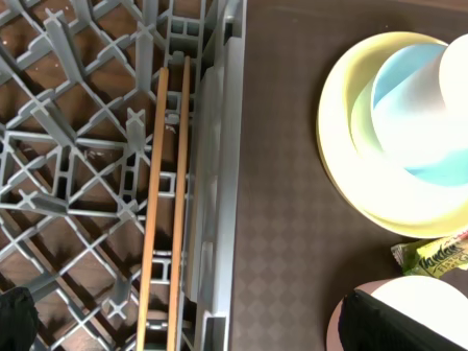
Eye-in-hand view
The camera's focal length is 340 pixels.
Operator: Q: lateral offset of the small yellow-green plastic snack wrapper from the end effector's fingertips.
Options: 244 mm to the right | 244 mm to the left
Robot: 244 mm to the right
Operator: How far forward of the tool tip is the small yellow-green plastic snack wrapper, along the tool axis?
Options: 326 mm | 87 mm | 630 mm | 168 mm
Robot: 168 mm
